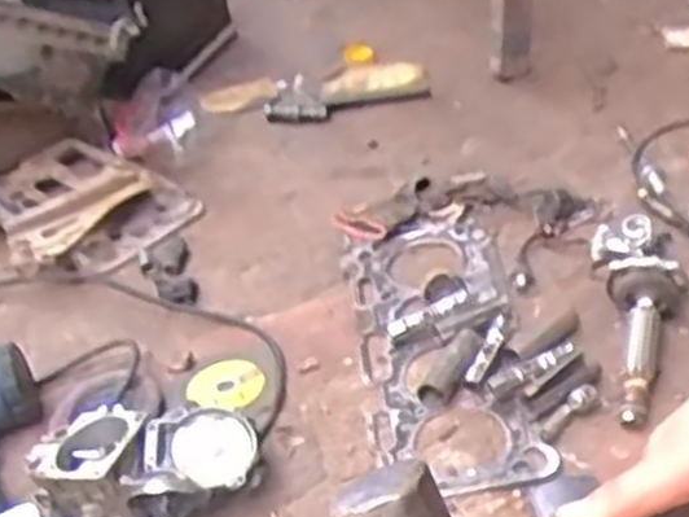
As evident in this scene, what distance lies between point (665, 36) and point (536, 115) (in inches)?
11.00

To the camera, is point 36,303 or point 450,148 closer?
point 36,303

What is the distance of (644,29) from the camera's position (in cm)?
133.8

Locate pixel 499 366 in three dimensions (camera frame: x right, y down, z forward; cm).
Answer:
(12.8, 8.9, 81.1)

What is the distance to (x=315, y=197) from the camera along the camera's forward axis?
1.037 metres

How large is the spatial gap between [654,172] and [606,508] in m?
0.683

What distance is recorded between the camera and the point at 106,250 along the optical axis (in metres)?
0.965

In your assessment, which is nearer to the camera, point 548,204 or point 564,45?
point 548,204

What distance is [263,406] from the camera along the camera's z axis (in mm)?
819

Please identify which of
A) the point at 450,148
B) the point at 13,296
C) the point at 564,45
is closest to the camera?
the point at 13,296

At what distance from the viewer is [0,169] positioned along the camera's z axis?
3.420ft

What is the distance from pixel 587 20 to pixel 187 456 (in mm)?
897

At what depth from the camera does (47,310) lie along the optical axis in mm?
936

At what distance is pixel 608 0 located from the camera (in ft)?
4.542

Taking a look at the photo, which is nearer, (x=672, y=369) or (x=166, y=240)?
(x=672, y=369)

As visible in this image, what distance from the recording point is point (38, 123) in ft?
3.339

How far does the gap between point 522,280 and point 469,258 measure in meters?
0.064

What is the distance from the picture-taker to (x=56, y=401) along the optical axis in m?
0.857

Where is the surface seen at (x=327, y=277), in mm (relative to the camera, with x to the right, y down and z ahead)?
(-15, 19, 946)

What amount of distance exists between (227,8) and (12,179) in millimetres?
418

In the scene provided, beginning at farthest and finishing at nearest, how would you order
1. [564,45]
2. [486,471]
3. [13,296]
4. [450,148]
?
1. [564,45]
2. [450,148]
3. [13,296]
4. [486,471]

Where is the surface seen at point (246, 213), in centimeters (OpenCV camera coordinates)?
(-9.4, -4.4, 102.1)

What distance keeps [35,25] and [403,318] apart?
1.354 feet
